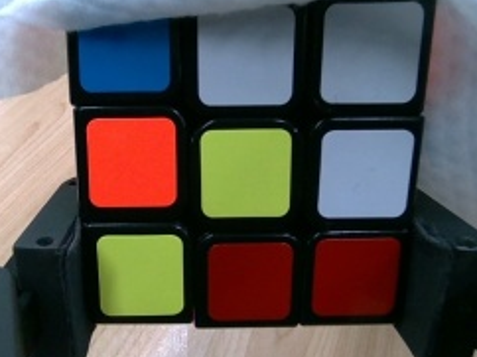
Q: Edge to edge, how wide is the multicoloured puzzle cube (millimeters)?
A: 62 mm.
